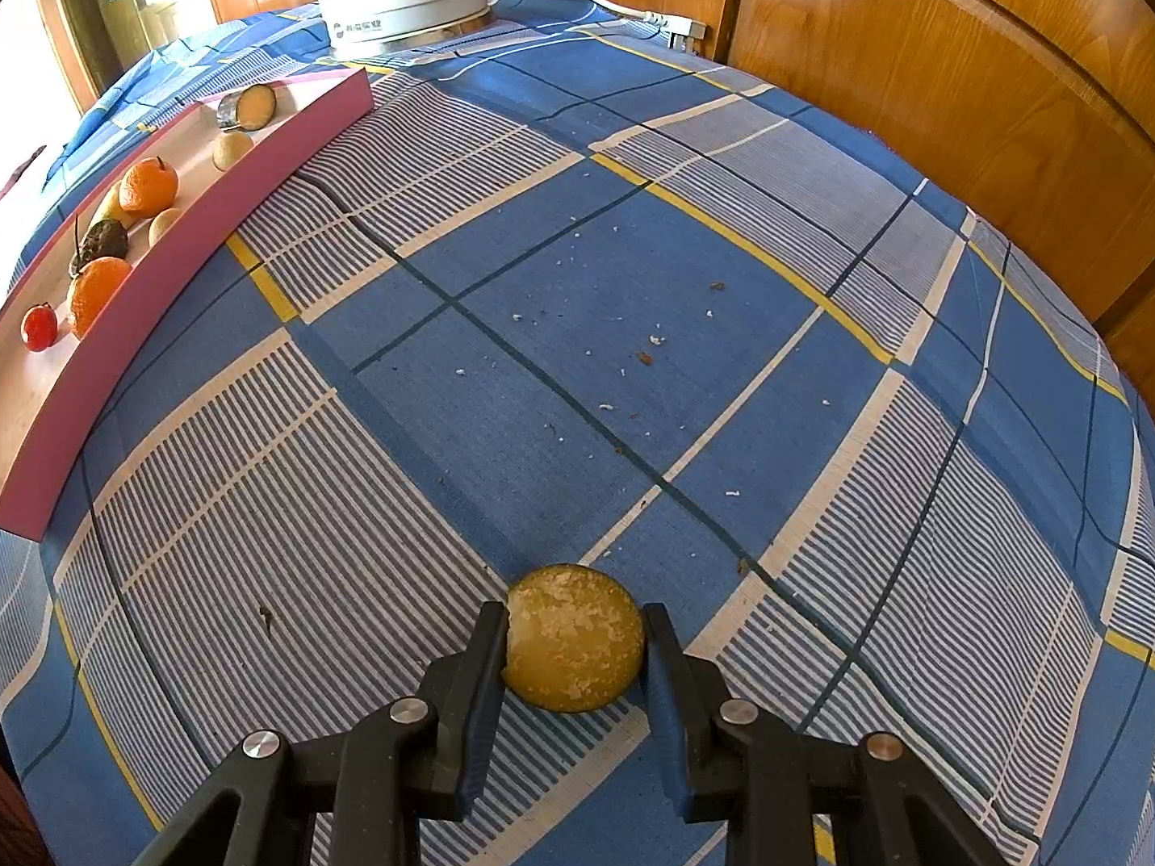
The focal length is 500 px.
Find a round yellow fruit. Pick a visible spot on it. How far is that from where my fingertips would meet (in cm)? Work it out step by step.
Where the fingertips would meet: pixel (576, 620), depth ≈ 12.9 cm
Round yellow fruit: pixel (573, 637), depth ≈ 9.8 cm
Forward = object depth - fingertip depth = 9.8 - 12.9 = -3.1 cm
Right of the fingertips ≈ -0.1 cm
Down from the fingertips ≈ -0.5 cm
Total distance = √(forward² + right² + down²) = √((-3.1)² + (-0.1)² + (-0.5)²) = 3.1 cm
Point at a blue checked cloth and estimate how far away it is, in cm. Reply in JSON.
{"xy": [664, 285], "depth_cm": 17.1}
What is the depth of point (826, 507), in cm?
14.1
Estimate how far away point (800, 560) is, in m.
0.14
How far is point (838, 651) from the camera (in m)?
0.12
